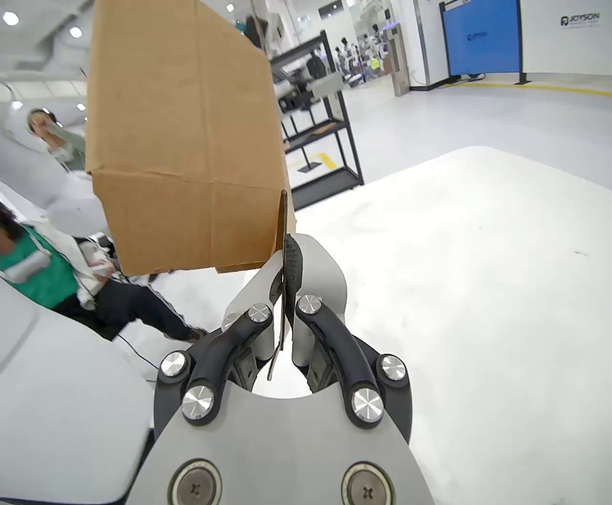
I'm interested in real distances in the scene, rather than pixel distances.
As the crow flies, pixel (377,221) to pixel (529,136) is 2.199m.
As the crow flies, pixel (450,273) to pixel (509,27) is 3.914m.
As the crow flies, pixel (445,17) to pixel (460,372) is 4.523m.
